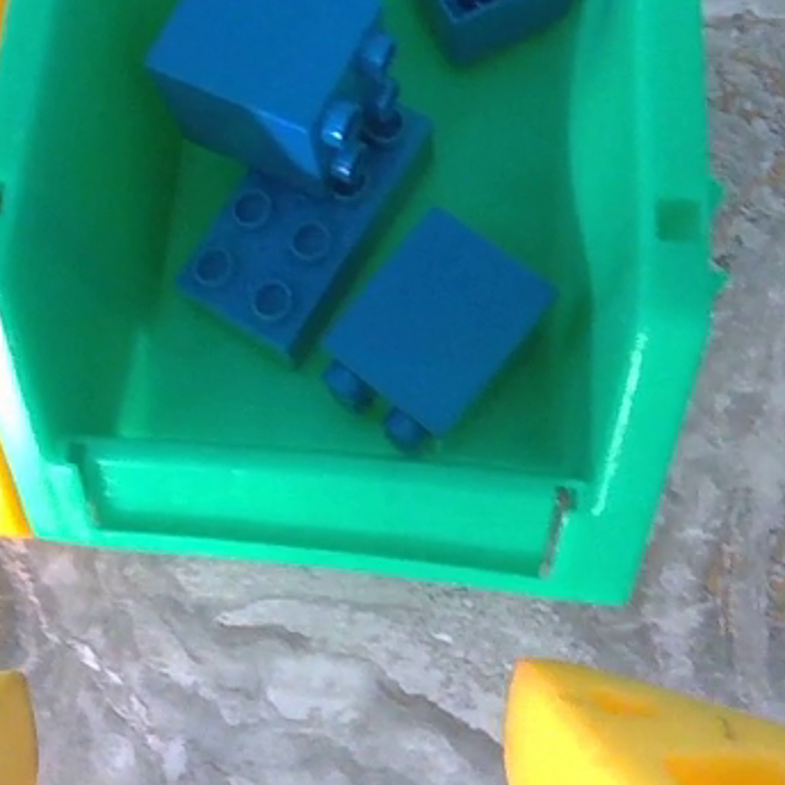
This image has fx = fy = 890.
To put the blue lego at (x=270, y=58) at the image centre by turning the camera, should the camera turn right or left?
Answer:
Left
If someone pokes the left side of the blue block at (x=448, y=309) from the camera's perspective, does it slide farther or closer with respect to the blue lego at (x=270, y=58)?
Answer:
Farther
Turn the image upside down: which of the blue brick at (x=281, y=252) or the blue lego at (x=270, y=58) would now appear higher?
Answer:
The blue brick
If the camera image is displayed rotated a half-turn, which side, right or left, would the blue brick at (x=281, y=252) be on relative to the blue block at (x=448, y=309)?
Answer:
Right
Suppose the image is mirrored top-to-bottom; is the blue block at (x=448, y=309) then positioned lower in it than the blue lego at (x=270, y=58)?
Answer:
No
